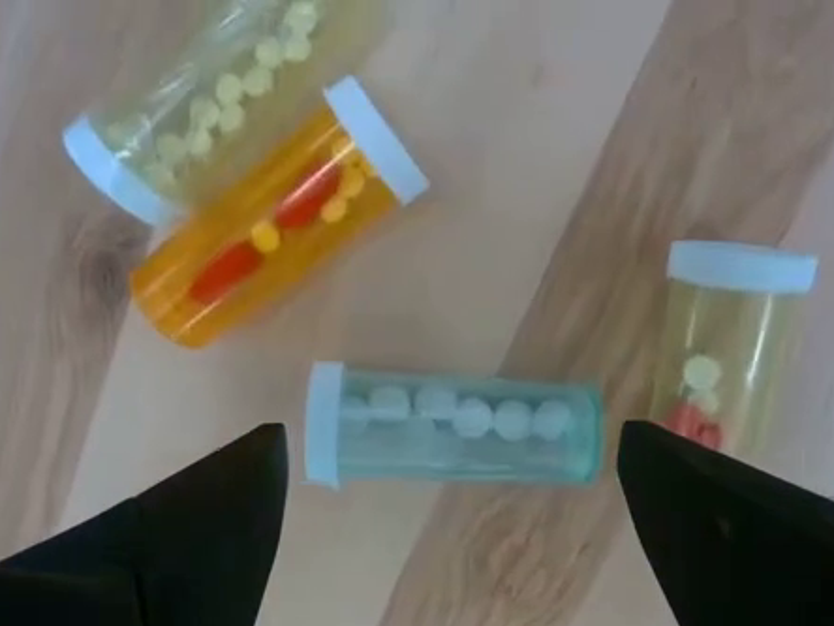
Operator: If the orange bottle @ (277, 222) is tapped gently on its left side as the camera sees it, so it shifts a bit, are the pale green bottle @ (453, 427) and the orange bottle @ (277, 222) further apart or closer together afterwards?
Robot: Closer together.
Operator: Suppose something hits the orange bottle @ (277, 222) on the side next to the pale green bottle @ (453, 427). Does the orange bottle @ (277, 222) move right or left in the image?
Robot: Left.
